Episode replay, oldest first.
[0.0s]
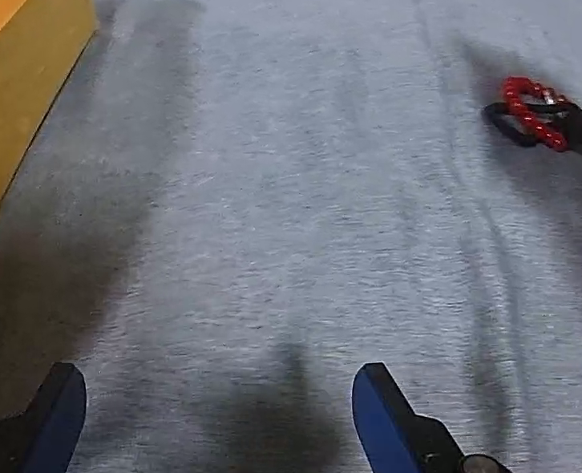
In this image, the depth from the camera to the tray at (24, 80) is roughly 7 in.
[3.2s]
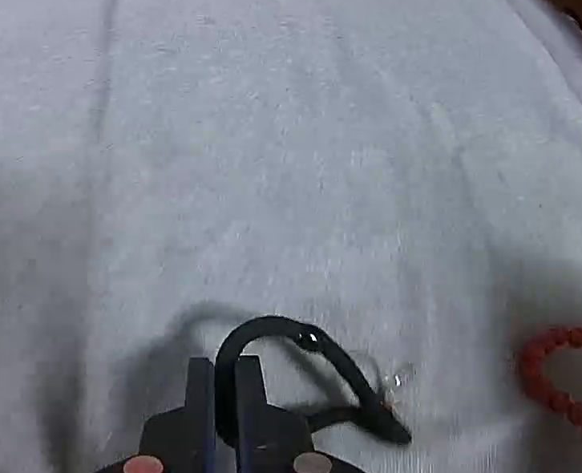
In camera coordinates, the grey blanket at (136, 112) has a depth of 8 in.
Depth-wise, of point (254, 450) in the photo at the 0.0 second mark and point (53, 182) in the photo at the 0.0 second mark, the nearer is point (254, 450) in the photo at the 0.0 second mark.
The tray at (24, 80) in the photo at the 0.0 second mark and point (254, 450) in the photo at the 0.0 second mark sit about 7 in from each other.
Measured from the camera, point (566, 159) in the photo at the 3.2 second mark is 11 in away.
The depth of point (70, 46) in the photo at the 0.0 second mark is 9 in.
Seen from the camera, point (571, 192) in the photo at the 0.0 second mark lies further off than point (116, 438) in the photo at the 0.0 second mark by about 4 in.
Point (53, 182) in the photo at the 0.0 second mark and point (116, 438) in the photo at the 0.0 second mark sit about 4 in from each other.
